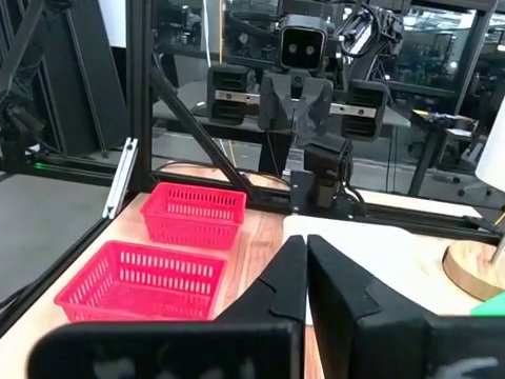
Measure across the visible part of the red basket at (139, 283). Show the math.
True size ≈ 16.2 cm
Edge pixels: (70, 281), (220, 280)
Size in pixels = sqrt((220 - 70)^2 + (281 - 280)^2) = 150 px
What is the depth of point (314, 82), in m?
0.326
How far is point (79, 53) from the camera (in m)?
2.660
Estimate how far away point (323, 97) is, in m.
0.328
